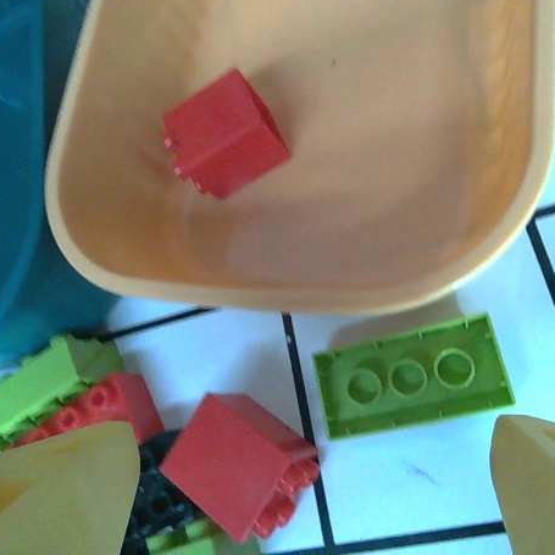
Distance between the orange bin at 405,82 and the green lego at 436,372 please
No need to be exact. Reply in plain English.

It's about 122 mm.

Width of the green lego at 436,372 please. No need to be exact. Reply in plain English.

31 mm, roughly.

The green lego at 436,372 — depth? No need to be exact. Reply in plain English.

That's 163 mm.

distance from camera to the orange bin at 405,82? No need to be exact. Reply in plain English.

205 mm, roughly.

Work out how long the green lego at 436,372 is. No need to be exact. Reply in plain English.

Probably 63 mm.

